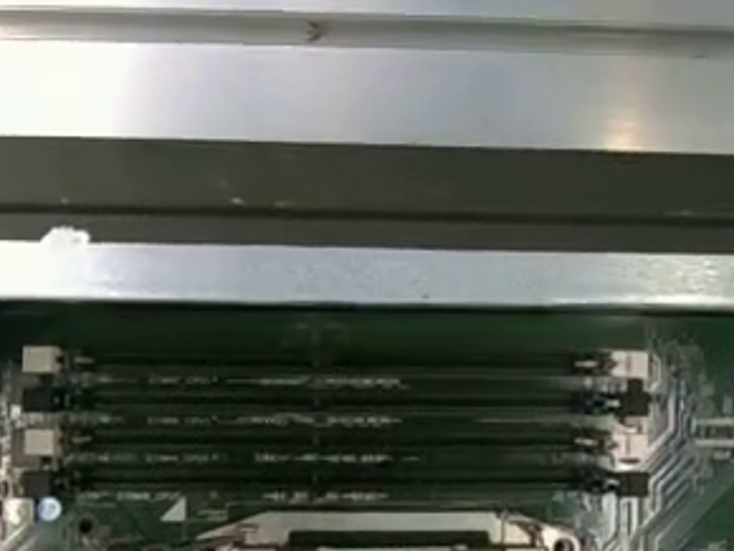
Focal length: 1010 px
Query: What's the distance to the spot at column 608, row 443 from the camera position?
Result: Approximately 25.8 cm.
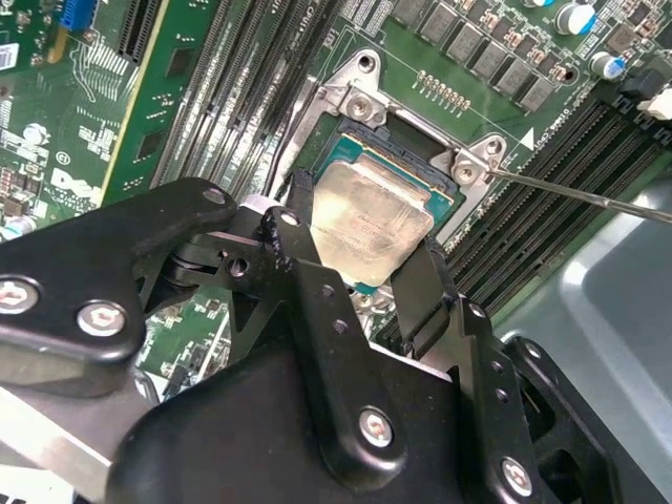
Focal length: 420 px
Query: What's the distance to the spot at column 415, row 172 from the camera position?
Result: Approximately 14.6 cm.
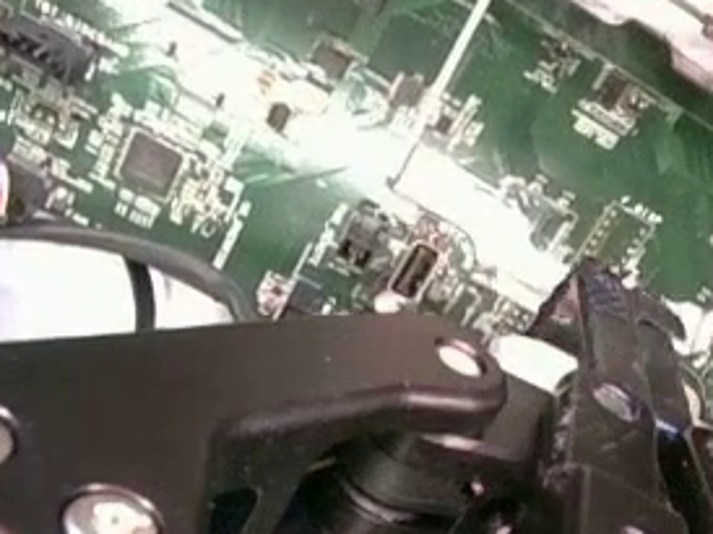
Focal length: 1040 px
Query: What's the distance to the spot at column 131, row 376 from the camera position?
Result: Approximately 8.7 cm.
